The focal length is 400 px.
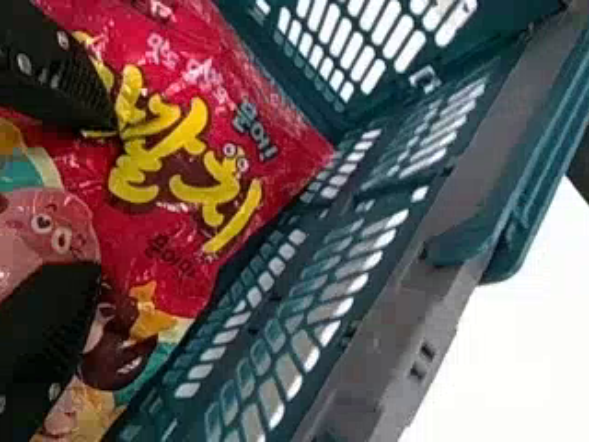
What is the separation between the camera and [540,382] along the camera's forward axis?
348mm

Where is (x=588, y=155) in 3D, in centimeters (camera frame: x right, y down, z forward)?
(122.7, -27.6, 179.1)

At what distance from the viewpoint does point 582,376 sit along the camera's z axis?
0.374 m

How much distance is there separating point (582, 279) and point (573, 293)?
2.0cm

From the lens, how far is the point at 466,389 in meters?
0.310

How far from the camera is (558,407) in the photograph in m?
0.355

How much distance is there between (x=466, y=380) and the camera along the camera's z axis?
0.310 m

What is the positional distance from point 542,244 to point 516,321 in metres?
0.075

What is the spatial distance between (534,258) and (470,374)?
12.0 centimetres

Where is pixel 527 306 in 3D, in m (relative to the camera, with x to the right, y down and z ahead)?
(0.192, 0.071, 0.350)

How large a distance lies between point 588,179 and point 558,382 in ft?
5.767

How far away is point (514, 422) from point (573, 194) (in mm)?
212

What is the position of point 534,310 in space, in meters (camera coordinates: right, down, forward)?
(0.200, 0.075, 0.353)

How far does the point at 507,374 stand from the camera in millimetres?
331

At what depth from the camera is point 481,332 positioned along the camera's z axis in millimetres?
321

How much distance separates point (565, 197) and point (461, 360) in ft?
0.634

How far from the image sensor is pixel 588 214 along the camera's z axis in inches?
15.83

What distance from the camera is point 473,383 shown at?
313 millimetres
